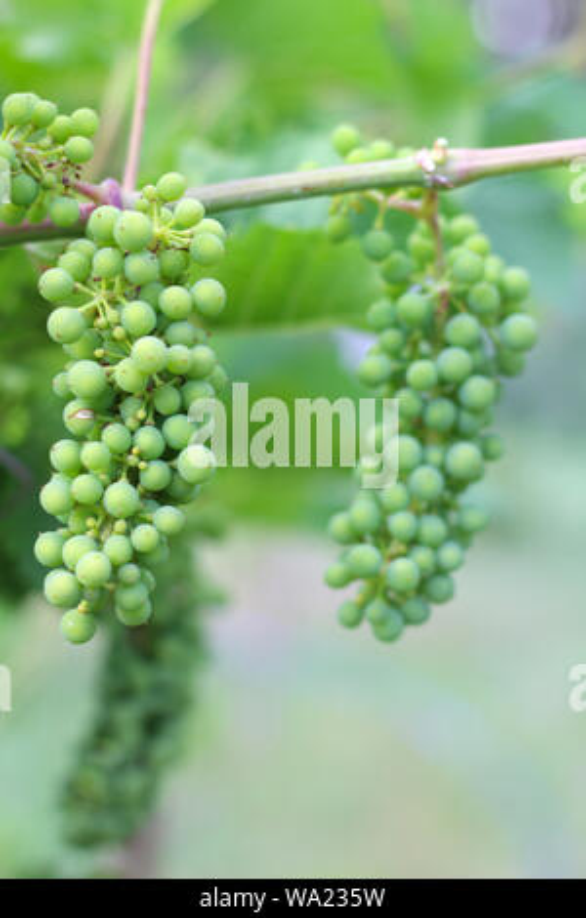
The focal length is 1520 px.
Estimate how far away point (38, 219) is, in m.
0.323
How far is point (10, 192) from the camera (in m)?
0.316
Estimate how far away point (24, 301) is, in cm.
43.9
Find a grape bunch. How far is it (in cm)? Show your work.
Pixel: (436, 399)
Endpoints: (397, 637), (401, 153)
Size in the image = √((401 - 397)² + (637 - 153)²) = 484 px
True size ≈ 11.5 cm
Distance from the camera = focal length · true size / size in the image = 1520 · 11.5 / 484 = 36.1 cm
